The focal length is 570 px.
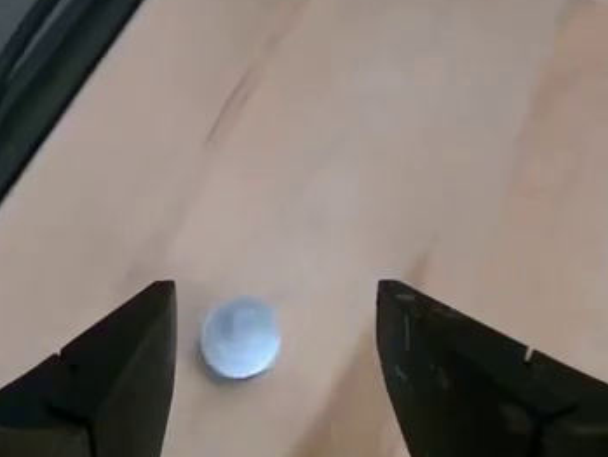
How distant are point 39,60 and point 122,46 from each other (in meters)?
0.03

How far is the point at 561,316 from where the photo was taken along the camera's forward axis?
18.0cm

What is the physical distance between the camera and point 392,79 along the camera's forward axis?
0.20 metres

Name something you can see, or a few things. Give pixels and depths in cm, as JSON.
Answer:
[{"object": "table", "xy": [481, 100], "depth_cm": 20.3}]

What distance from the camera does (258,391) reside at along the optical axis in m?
0.15

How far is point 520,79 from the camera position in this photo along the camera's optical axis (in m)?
0.21

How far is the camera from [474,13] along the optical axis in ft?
0.71

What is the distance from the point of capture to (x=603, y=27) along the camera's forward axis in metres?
0.23

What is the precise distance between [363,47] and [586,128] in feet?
0.27

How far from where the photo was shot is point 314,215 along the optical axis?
0.576ft

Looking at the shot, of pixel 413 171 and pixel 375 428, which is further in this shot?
pixel 413 171

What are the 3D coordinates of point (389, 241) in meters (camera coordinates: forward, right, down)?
(0.177, 0.025, 0.004)

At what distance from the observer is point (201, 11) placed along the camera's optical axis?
0.638 ft

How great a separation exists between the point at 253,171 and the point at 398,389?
9.5 centimetres

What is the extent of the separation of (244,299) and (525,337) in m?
0.08

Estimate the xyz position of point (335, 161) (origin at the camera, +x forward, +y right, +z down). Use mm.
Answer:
(184, 9, -22)

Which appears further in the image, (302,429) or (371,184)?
(371,184)

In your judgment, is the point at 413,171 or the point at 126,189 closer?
the point at 126,189
